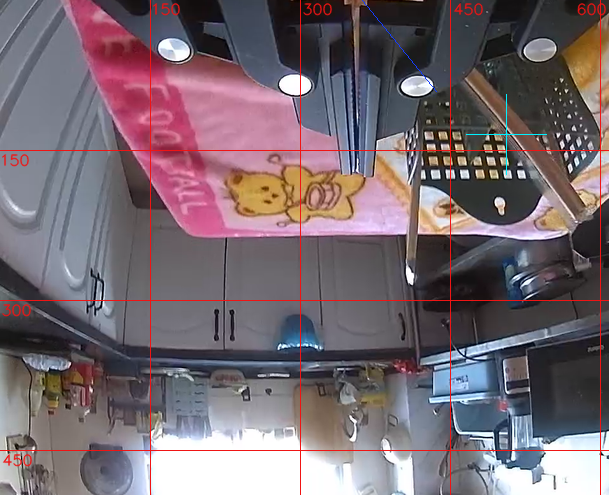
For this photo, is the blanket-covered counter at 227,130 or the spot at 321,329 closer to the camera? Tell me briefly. The blanket-covered counter at 227,130 sits closer.
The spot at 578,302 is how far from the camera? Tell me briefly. Close to 3.9 ft.
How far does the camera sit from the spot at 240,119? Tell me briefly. Its depth is about 1.4 ft.
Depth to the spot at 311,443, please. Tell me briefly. Approximately 6.4 ft.
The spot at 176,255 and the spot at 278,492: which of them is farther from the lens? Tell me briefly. That's the spot at 278,492.
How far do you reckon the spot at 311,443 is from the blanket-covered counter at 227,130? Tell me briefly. The distance is about 6.3 ft.
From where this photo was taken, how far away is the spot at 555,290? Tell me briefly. Looks like 3.4 ft.
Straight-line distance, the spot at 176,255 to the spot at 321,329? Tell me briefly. The distance is about 2.2 ft.
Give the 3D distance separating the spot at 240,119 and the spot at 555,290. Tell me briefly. ~3.6 ft
